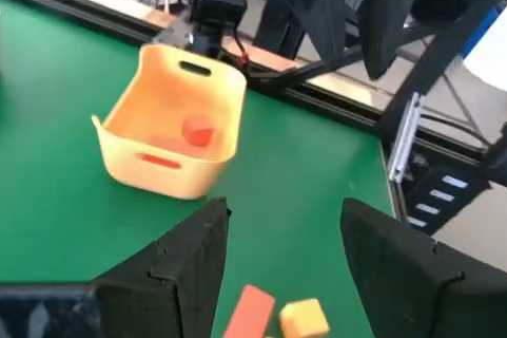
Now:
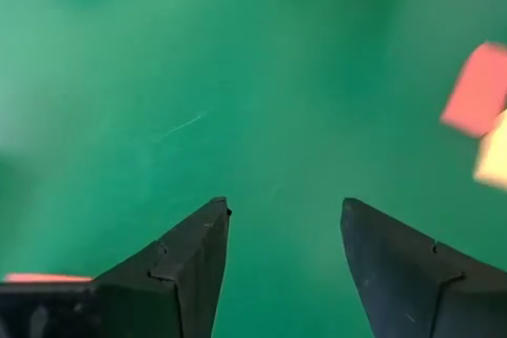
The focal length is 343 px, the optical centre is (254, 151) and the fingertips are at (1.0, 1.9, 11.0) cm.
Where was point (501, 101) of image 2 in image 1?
[264, 328]
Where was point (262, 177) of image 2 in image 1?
out of view
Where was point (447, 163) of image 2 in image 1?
out of view
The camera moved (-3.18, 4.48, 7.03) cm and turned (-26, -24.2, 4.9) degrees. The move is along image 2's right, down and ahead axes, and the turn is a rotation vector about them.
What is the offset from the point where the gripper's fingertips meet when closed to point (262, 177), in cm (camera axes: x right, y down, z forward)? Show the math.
Same point in image 1: out of view, so can't triangulate
Depth ≈ 23.7 cm
Right of the camera = (x - centre x) × depth / focal length = (262 - 254) × 23.7 / 343 = 0.6 cm
Down from the camera = (y - centre y) × depth / focal length = (177 - 151) × 23.7 / 343 = 1.8 cm
Offset = (right, down, depth) - fingertips = (0.6, 1.8, 23.7) - (1.0, 1.9, 11.0) = (-0.4, -0.1, 12.7) cm
If I closed now, would that point be between the fingertips? no
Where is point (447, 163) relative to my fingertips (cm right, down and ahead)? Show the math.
Same point in image 1: out of view, so can't triangulate
Depth ≈ 23.3 cm
Right of the camera = (x - centre x) × depth / focal length = (447 - 254) × 23.3 / 343 = 13.1 cm
Down from the camera = (y - centre y) × depth / focal length = (163 - 151) × 23.3 / 343 = 0.8 cm
Offset = (right, down, depth) - fingertips = (13.1, 0.8, 23.3) - (1.0, 1.9, 11.0) = (12.1, -1.1, 12.3) cm
If I closed now, would that point be between the fingertips? no
